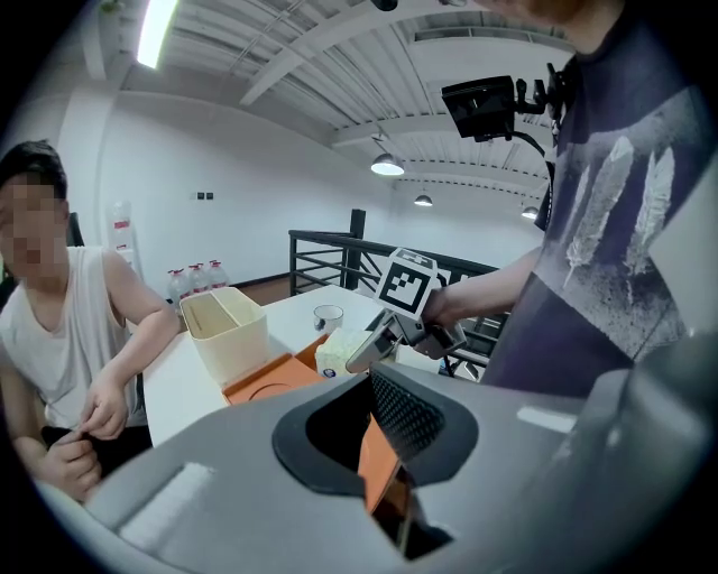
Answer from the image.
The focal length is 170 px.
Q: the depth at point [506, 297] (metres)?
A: approximately 0.212 metres
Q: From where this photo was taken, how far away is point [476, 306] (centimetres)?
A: approximately 22.3 centimetres
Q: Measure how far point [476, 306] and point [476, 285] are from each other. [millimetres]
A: approximately 32 millimetres
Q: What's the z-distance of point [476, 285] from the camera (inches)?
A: approximately 8.9 inches
